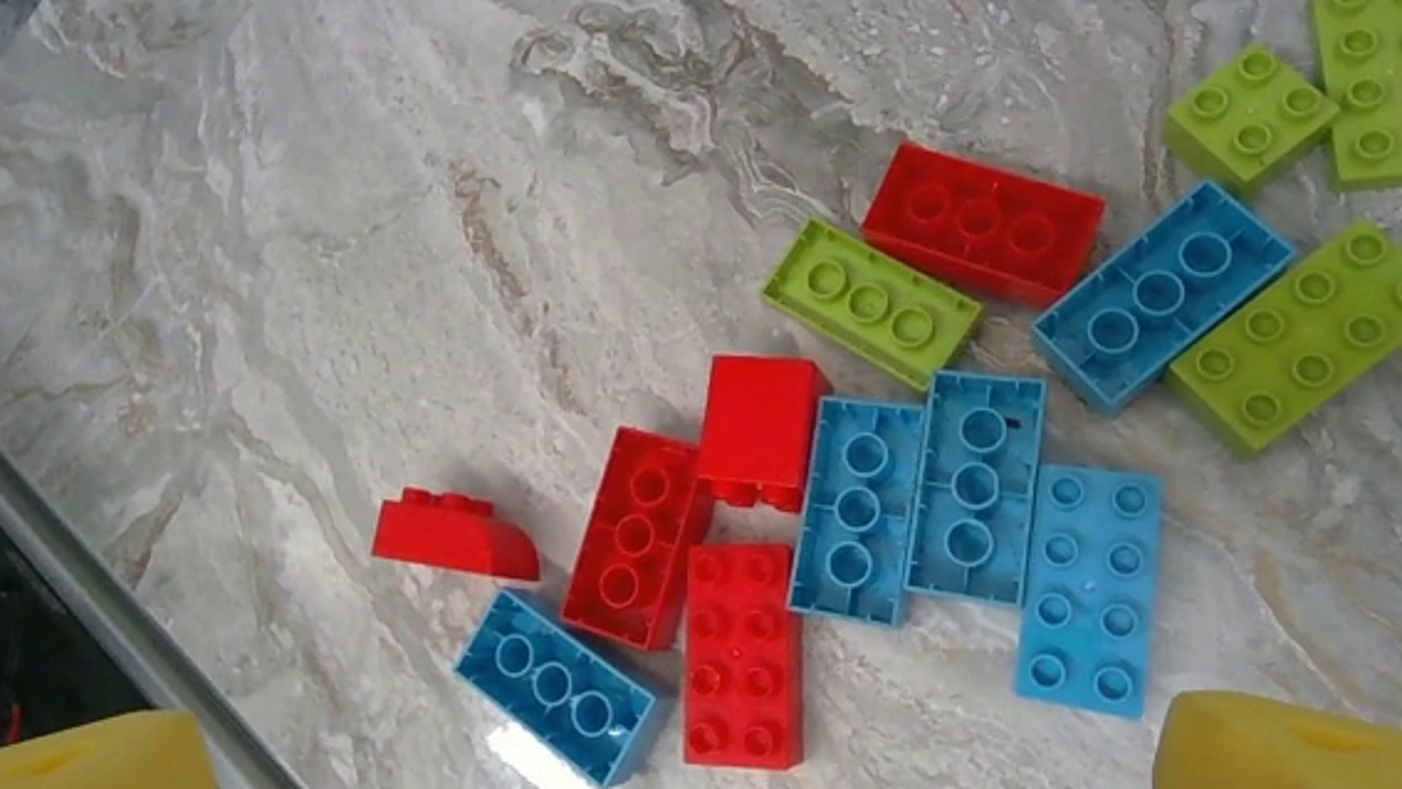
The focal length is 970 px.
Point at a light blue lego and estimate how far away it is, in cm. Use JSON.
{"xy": [1205, 255], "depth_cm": 26.9}
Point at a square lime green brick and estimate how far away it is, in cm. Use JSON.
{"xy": [1254, 115], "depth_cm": 27.2}
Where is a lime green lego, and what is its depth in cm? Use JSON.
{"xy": [1358, 295], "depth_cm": 25.1}
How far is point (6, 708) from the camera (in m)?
0.384
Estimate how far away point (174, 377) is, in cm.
41.4
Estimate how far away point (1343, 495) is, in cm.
25.7
